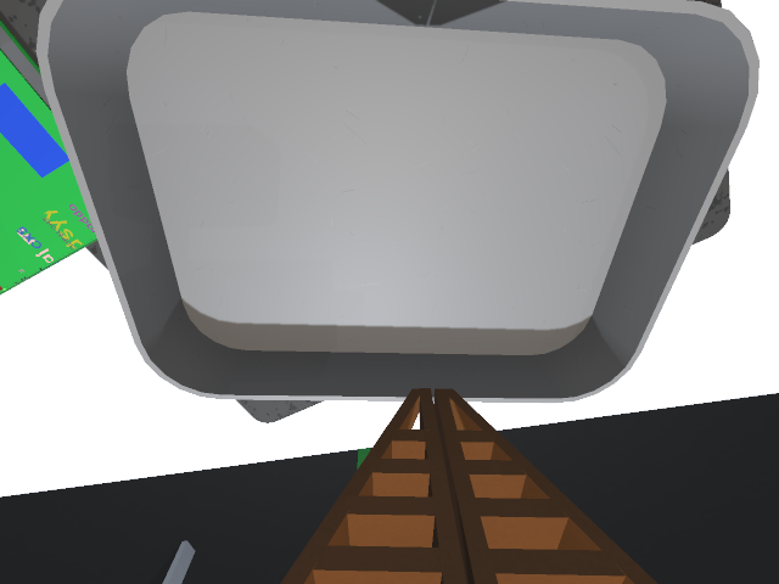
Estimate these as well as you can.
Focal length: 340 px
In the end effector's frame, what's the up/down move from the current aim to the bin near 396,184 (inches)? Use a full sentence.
Looking through the wrist camera, the vertical separation between the gripper's forward line and the bin is 1.3 in up.

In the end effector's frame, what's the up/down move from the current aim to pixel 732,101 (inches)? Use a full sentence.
Looking through the wrist camera, the vertical separation between the gripper's forward line and pixel 732,101 is 3.0 in up.

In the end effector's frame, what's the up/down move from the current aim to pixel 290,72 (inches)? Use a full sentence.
Looking through the wrist camera, the vertical separation between the gripper's forward line and pixel 290,72 is 3.6 in up.

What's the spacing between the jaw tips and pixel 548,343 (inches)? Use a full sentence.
The distance from the fingertips to pixel 548,343 is 8.7 in.

